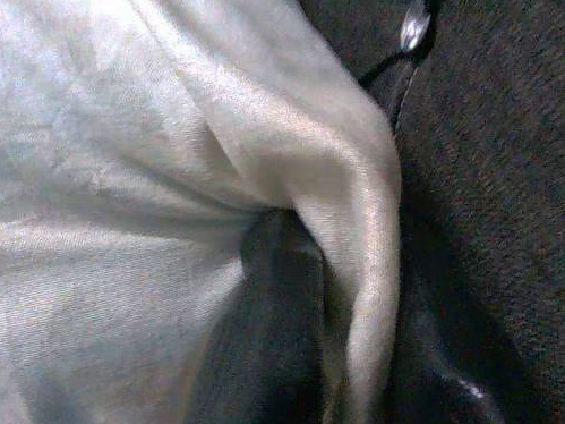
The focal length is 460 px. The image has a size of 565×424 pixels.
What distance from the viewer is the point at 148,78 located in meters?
0.09

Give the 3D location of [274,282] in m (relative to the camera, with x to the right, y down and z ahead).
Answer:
(-0.001, 0.010, 0.065)

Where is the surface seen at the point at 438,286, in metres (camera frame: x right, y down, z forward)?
(0.023, 0.011, 0.065)

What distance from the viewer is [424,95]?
9.7 cm

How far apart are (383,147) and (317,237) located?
0.02 metres

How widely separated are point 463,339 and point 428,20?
69 millimetres

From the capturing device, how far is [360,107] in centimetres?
8.4

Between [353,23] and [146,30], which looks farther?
[353,23]

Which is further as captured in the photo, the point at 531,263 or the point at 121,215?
the point at 121,215

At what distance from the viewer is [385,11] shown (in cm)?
11.9

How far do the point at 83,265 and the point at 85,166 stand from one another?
1.9 centimetres

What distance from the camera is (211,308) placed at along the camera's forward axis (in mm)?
89

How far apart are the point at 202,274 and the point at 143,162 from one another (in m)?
0.02

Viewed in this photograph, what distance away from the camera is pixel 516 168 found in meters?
0.07

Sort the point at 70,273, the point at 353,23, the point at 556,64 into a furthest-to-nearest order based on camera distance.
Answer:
the point at 353,23 → the point at 70,273 → the point at 556,64

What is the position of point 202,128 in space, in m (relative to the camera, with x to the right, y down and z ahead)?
(-0.014, -0.015, 0.082)

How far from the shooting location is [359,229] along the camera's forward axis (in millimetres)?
71

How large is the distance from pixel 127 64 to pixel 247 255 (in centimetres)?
4.2

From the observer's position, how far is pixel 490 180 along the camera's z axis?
7.8cm

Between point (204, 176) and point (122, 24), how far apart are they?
3.3 cm

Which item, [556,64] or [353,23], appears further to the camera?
[353,23]

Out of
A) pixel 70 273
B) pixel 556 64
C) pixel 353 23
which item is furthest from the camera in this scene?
pixel 353 23

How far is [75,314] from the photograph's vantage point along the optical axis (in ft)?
0.28
